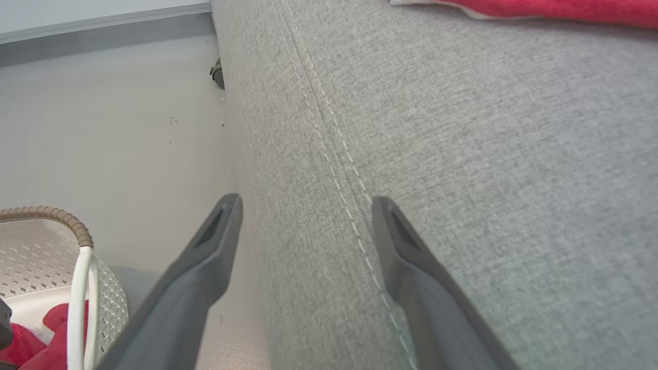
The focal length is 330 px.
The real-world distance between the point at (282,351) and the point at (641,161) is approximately 147 mm.
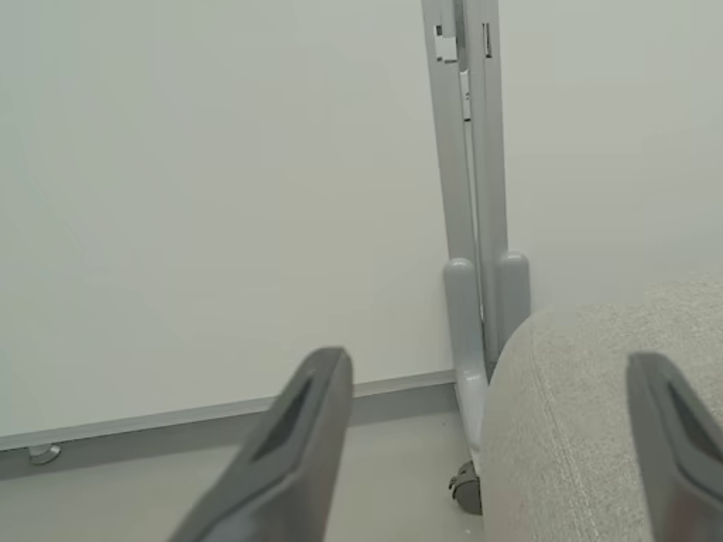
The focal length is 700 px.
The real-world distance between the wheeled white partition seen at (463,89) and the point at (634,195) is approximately 240 mm.
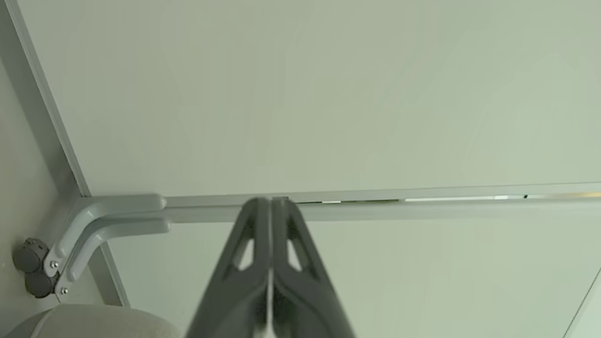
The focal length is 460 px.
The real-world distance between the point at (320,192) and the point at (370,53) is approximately 297 mm.
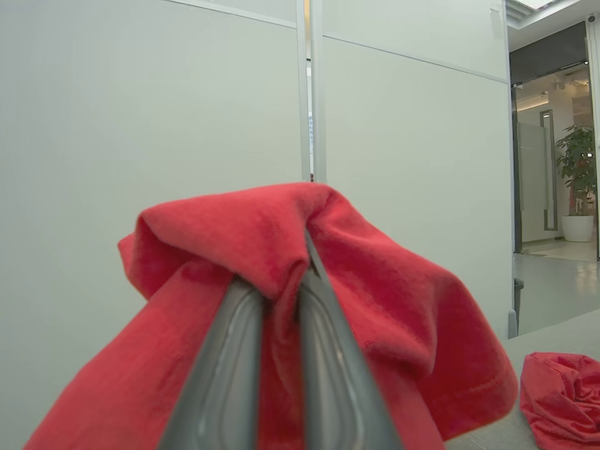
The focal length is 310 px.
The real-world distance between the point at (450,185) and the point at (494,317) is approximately 586 mm.
